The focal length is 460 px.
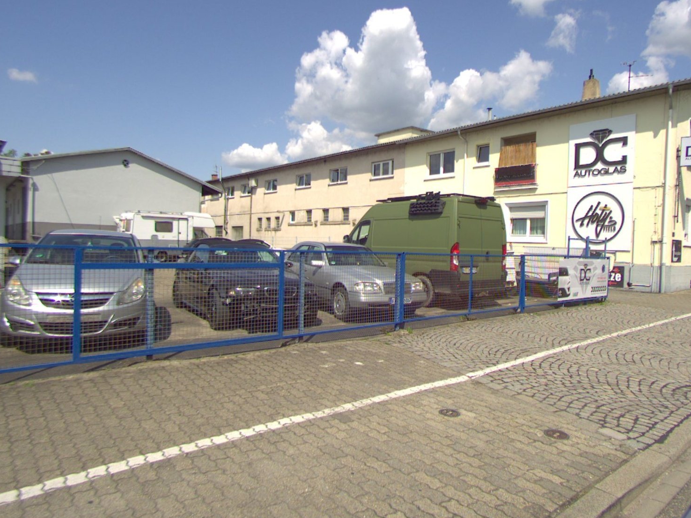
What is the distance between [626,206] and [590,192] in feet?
4.66

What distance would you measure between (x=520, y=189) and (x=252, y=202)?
25.2m

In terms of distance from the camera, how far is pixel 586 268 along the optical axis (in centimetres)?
1212

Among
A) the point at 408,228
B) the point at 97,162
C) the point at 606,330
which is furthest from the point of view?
the point at 97,162

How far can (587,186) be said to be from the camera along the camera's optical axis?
61.6 feet

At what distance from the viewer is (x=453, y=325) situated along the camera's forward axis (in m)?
8.39

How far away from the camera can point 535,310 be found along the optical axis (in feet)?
34.8

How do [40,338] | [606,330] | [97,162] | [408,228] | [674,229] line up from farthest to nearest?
1. [97,162]
2. [674,229]
3. [408,228]
4. [606,330]
5. [40,338]

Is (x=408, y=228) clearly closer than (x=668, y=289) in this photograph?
Yes

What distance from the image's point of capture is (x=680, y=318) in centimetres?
1014

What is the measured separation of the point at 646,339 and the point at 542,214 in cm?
1378

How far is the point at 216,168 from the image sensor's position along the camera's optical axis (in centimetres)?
5792

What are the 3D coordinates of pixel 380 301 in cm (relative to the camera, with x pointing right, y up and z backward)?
(62, -72, -827)

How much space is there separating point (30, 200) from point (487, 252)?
2918 cm

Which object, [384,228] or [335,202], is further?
[335,202]

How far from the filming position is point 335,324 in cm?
804

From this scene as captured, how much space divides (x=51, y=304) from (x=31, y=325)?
46cm

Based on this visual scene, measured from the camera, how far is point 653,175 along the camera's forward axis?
669 inches

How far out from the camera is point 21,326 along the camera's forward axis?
207 inches

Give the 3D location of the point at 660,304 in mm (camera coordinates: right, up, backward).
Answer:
(8590, -1207, -12569)

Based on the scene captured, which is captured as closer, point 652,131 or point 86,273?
point 86,273

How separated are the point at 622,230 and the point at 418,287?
12956 mm

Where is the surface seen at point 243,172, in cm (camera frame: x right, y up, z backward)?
(-884, 722, -4025)
